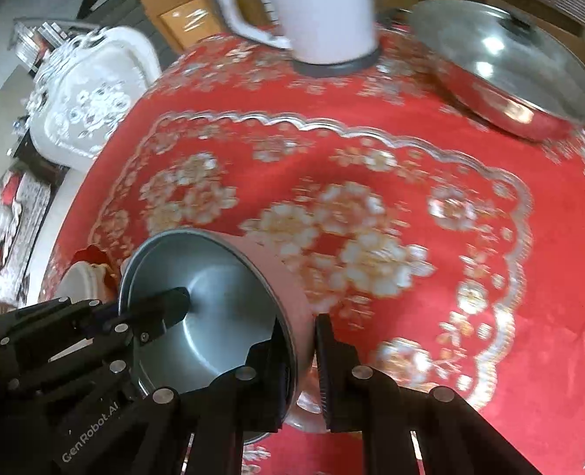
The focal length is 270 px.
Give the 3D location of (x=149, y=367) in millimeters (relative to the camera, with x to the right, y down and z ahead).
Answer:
(-79, 70, 120)

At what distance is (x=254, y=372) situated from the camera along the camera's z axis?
0.077m

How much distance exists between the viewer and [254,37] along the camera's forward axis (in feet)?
0.930

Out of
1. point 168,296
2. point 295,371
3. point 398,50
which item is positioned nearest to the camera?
point 295,371

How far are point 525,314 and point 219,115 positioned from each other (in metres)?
0.438

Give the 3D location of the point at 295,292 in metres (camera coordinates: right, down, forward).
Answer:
(0.001, 0.021, 0.103)

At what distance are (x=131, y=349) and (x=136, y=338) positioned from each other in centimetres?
1.4

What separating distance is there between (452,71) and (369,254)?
20.1cm

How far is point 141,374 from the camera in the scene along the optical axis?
0.368ft

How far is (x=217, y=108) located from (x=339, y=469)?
469 millimetres

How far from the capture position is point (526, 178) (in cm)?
19.5

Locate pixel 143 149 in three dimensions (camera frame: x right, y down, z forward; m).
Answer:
(-0.258, -0.155, 0.398)

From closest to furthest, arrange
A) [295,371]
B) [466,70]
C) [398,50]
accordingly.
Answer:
[295,371] < [466,70] < [398,50]

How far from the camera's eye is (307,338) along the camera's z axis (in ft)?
0.323

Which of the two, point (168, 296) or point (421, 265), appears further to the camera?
point (421, 265)

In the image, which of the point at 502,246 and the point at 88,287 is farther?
the point at 88,287

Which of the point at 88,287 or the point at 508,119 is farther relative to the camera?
the point at 88,287

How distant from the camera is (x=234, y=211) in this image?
0.921ft

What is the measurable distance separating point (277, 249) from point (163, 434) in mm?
204

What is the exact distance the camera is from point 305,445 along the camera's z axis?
0.579 feet

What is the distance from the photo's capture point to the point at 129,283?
0.121 m

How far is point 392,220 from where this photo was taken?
226 mm

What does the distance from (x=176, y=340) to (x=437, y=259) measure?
0.205 meters
